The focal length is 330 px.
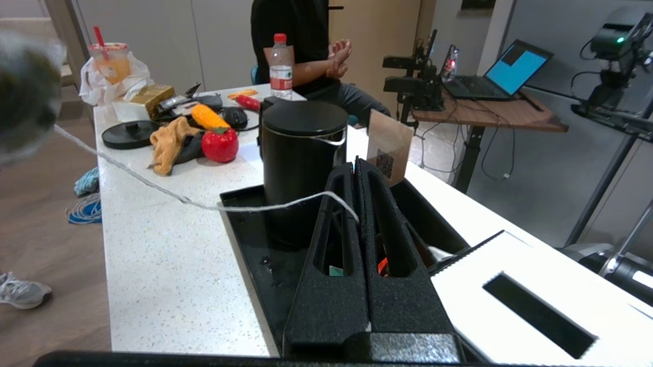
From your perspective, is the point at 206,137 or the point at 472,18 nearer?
the point at 206,137

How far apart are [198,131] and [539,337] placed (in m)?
0.783

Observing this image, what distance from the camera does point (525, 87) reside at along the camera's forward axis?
1394 mm

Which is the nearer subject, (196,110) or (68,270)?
(196,110)

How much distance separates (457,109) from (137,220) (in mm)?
1030

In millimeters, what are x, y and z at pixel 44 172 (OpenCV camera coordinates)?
(-2117, -85, 2391)

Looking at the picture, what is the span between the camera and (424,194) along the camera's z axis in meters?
0.619

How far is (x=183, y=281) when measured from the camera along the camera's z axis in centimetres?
45.2

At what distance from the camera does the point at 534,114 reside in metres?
1.097

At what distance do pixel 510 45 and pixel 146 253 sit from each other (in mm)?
1635

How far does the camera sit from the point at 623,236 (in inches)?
50.09

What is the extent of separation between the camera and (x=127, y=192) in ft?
2.077

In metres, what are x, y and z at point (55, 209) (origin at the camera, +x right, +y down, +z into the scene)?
(-1.703, 0.157, 2.006)

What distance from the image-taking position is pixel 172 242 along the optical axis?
1.705ft

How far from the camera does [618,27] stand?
83.4cm

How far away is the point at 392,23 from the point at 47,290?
276.3 cm

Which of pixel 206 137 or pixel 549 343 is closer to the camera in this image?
pixel 549 343
